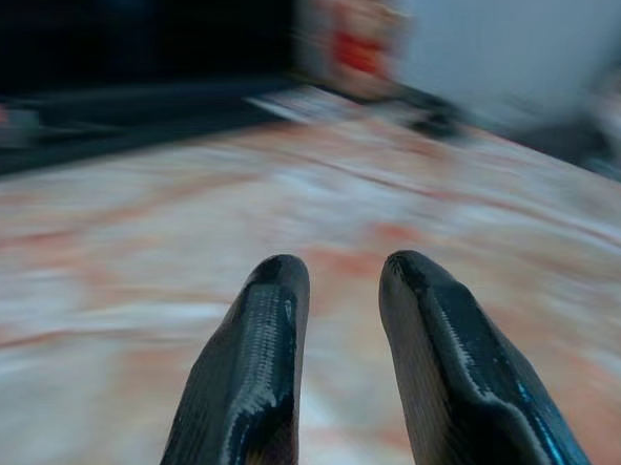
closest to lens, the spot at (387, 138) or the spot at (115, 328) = The spot at (115, 328)
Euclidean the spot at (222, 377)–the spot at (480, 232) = 46.0 cm
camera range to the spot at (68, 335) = 33.4 cm
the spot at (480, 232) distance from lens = 47.3 cm
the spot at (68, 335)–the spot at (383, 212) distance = 33.6 cm
